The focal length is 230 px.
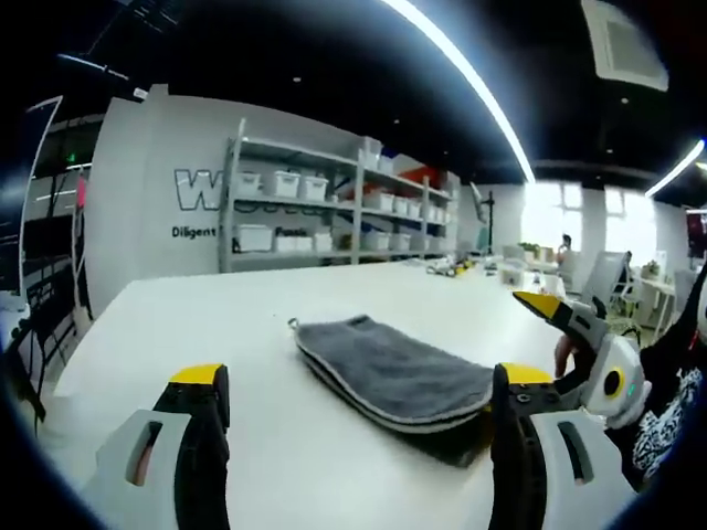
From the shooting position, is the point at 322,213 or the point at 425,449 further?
the point at 322,213

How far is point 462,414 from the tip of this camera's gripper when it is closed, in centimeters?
15.2

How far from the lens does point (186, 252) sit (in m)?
2.030

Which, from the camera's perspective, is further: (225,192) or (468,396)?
(225,192)

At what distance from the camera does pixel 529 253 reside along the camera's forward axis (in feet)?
8.995

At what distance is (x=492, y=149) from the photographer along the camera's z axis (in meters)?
3.655

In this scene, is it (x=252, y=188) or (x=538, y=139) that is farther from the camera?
(x=538, y=139)

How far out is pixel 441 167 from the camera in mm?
4844

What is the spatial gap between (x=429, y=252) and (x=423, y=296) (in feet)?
11.872

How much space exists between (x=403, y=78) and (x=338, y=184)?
5.747 ft

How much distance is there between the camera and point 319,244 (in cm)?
280.9

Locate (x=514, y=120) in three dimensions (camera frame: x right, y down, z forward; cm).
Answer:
(251.4, -230.2, 260.2)

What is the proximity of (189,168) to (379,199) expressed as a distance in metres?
2.439

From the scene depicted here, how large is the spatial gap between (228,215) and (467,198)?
5.516 metres

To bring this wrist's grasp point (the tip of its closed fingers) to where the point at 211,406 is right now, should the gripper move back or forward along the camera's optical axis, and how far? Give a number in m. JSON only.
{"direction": "back", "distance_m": 0.058}

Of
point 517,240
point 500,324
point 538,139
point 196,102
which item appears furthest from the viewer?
point 517,240

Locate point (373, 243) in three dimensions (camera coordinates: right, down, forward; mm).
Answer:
(234, -298, 3335)

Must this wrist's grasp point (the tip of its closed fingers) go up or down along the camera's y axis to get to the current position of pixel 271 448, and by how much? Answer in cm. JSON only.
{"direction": "down", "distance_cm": 12.9}

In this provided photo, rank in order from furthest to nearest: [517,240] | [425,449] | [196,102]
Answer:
[517,240] → [196,102] → [425,449]

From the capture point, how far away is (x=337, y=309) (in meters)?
0.611

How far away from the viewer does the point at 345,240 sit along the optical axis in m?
3.411

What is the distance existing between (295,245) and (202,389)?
8.588ft

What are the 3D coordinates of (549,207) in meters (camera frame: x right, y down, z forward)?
(4.580, -1.368, 4.076)

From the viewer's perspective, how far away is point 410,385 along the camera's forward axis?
0.257 meters

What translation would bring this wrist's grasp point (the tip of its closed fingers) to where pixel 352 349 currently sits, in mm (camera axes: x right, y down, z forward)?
(-4, 79, 217)

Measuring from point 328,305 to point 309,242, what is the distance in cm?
217.7

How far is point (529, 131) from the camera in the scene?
2744 millimetres
